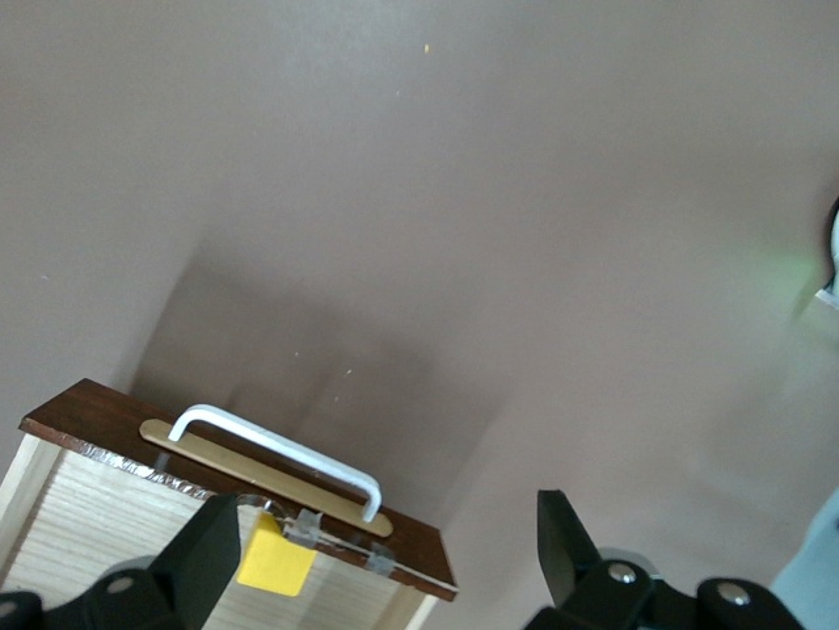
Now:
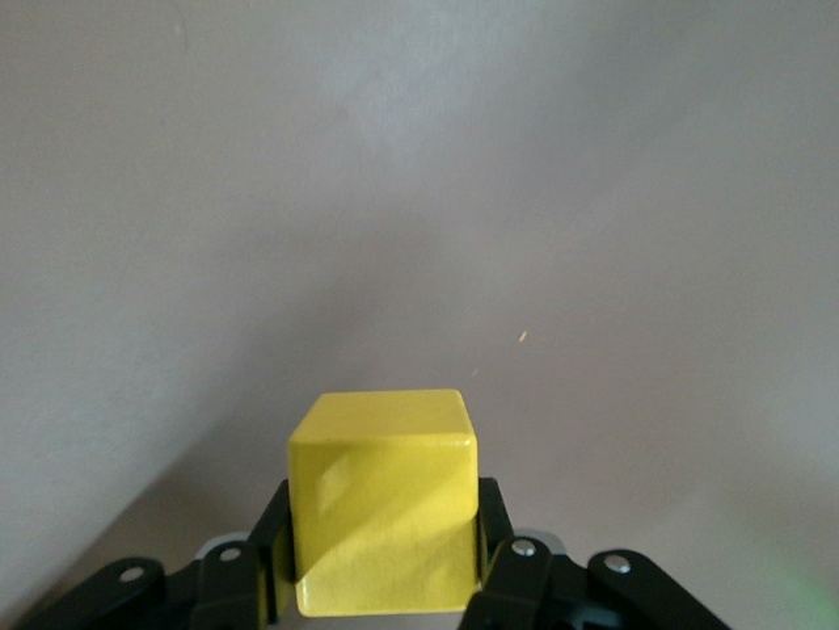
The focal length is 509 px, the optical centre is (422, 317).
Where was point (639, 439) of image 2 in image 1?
[562, 122]
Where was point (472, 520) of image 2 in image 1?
moved
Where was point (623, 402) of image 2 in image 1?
[535, 90]
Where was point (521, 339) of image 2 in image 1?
[426, 52]
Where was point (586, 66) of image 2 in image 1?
out of view
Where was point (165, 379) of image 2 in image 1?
[155, 162]
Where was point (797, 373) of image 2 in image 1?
[688, 22]
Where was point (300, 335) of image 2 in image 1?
[246, 95]
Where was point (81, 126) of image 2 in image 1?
out of view
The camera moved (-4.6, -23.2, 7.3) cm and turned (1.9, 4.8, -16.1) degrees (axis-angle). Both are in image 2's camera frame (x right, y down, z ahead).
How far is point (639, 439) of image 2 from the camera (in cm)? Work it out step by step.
Match in image 1: (562, 122)
Lens distortion: small
With the camera's turn undone = (562, 122) rotated by (-1.9, -4.8, 16.1) degrees = (561, 184)
Parallax in y = 184 − 439 = -255 px
Pixels from centre = 184 − 317 = -133 px
Depth = (focal length × move down − pixels from centre × move ahead) ÷ parallax = (509 × (-23.2) − (-133) × 7.3) ÷ (-255) = (-11808.8 − (-970.9)) ÷ (-255) = -10837.9 ÷ (-255) = 42.5 cm
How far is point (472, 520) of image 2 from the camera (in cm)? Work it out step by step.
Match in image 1: it moved, so can't triangulate
Depth by eye ≈ 13.7 cm
